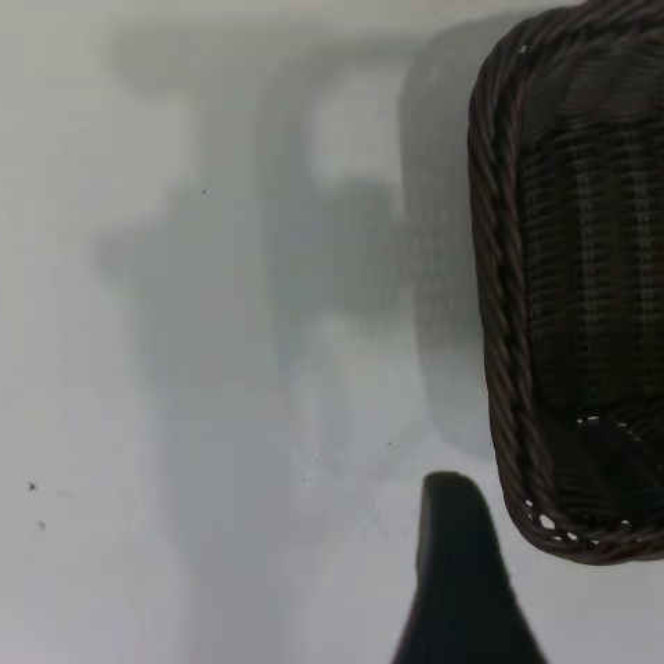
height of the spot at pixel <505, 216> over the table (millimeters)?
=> 89 millimetres
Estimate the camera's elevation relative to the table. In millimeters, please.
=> 396 millimetres
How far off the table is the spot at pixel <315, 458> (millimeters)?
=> 0 millimetres
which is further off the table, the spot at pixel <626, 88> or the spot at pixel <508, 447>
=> The spot at pixel <508, 447>
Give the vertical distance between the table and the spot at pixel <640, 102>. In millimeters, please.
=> 26 millimetres
